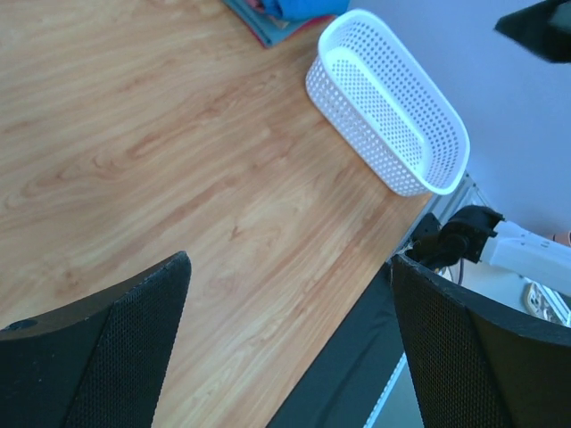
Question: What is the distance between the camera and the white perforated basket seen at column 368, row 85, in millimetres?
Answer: Approx. 721 mm

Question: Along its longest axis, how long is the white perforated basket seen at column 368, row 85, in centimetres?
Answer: Approx. 35.1 cm

